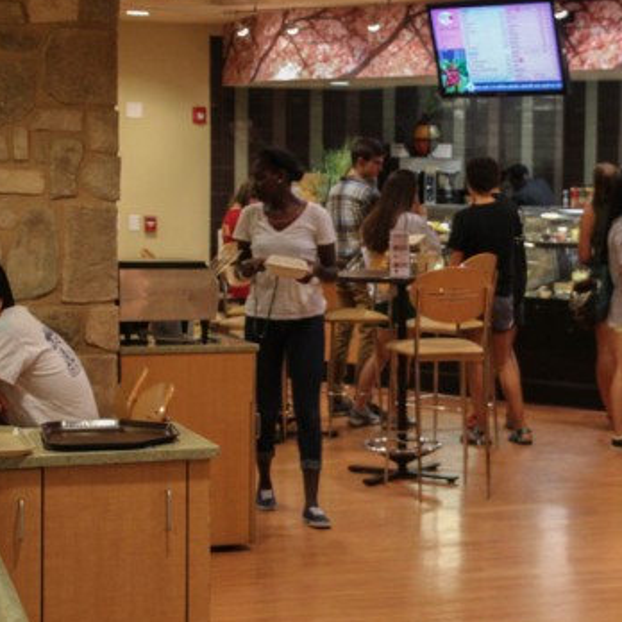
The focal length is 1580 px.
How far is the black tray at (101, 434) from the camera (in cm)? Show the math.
Endpoints: (41, 436), (177, 432)
Real size ≈ 34.8 cm
Size in pixels = √((177 − 41)² + (436 − 432)²) = 136 px
Distance from the camera = focal length × real size ÷ size in pixels = 1580 × 34.8 ÷ 136 = 404.3 cm
